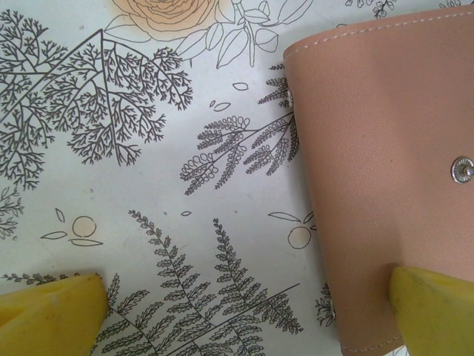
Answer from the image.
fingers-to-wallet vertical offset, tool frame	up 5.8cm
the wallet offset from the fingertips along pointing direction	2.3cm
